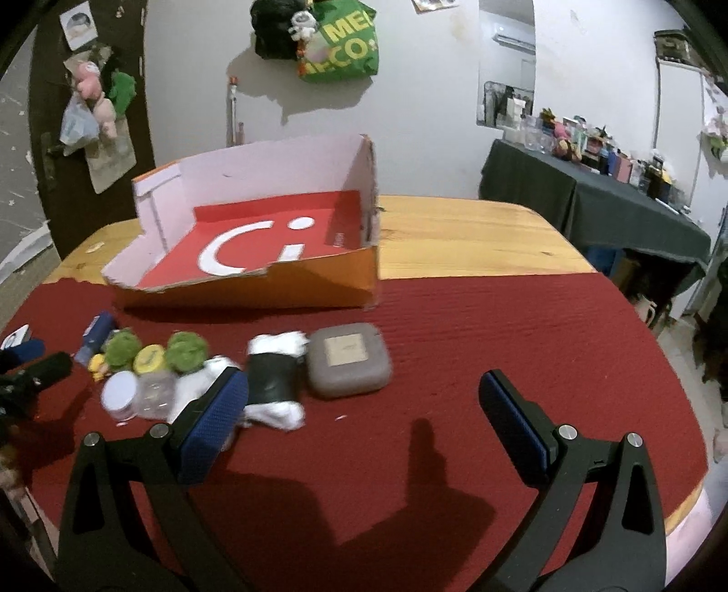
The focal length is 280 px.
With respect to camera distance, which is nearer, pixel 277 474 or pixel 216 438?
pixel 216 438

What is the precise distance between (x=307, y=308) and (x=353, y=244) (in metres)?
0.109

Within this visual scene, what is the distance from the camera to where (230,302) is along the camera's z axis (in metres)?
0.222

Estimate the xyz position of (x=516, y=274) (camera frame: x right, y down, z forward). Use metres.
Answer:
(0.165, -0.020, 0.267)

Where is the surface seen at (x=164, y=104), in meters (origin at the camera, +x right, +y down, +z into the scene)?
(-0.948, -0.908, 0.867)

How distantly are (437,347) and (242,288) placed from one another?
153 mm

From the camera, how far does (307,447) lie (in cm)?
13.6

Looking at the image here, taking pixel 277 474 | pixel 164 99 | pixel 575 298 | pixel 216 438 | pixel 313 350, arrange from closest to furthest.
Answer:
pixel 216 438 → pixel 277 474 → pixel 313 350 → pixel 575 298 → pixel 164 99

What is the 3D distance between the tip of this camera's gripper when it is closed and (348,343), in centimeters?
4.6

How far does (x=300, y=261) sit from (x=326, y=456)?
125 mm

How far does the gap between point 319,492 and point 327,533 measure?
0.023 meters

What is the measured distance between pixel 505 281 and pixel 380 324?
140mm

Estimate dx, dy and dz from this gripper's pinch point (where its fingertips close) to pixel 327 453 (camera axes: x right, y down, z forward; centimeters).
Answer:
(-1.9, 5.0, 0.4)

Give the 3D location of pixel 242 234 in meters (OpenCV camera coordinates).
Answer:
(-0.158, -0.079, 0.349)

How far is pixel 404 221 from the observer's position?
367 mm

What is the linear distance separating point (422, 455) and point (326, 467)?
2.03 inches

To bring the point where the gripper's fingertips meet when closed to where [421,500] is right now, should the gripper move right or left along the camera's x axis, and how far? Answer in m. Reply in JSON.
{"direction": "right", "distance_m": 0.029}

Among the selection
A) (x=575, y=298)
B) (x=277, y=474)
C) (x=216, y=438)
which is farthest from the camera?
(x=575, y=298)

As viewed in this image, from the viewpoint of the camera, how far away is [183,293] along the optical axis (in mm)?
201

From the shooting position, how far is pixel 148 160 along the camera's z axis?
0.949 m

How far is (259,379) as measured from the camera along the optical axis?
0.152 m

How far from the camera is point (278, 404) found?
14.0 cm

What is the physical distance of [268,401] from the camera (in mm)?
141

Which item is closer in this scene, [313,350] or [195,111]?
[313,350]

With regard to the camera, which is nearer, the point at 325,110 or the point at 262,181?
the point at 262,181

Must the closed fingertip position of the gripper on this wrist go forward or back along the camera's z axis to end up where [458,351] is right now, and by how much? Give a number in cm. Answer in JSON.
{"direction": "forward", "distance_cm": 5.9}

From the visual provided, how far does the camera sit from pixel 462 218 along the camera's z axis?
0.383m
